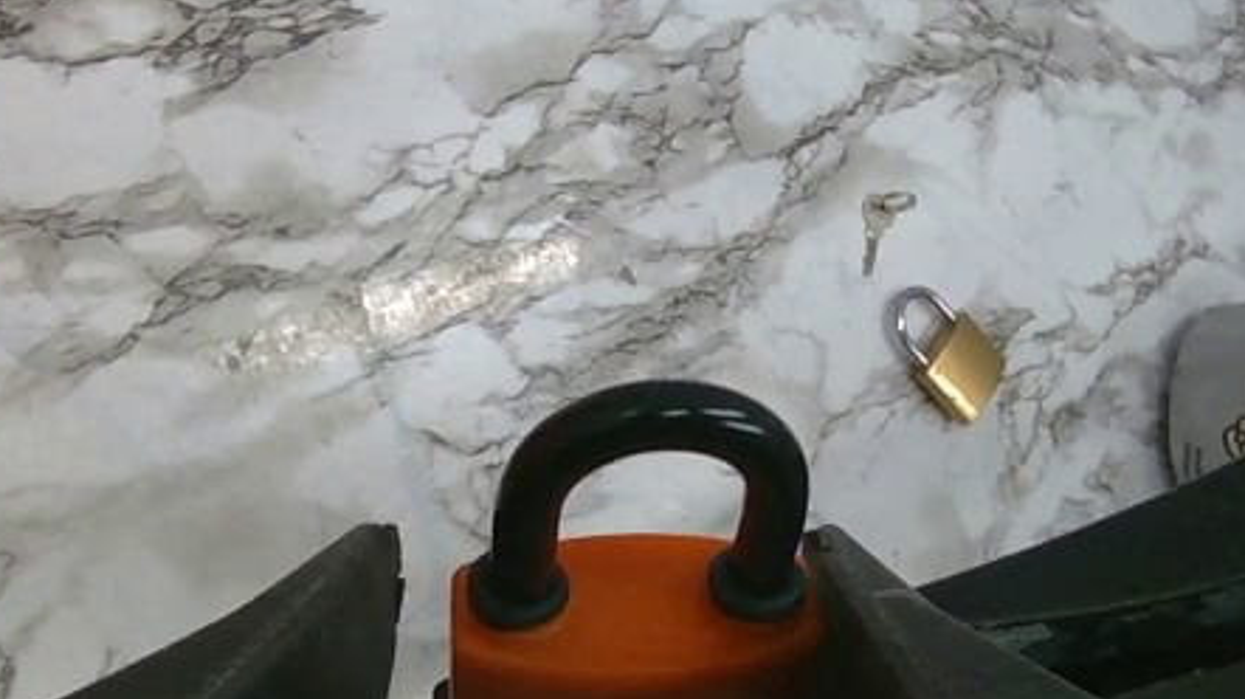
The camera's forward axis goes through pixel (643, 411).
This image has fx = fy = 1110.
Please provide the camera-relative position of the black shackle as an (x, y, z) triple in millimetres, using the convention x right, y down, z forward.
=> (1, 0, 111)
Estimate where the key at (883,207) is relative to the camera in 3D, returning x, y, z in millimetres with axes x right, y down, z forward.
=> (98, -83, 452)
Tell me the coordinates of the small brass padlock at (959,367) in the camera's frame of reference, where the axes are x right, y down, z forward, in millimetres.
=> (129, -18, 451)
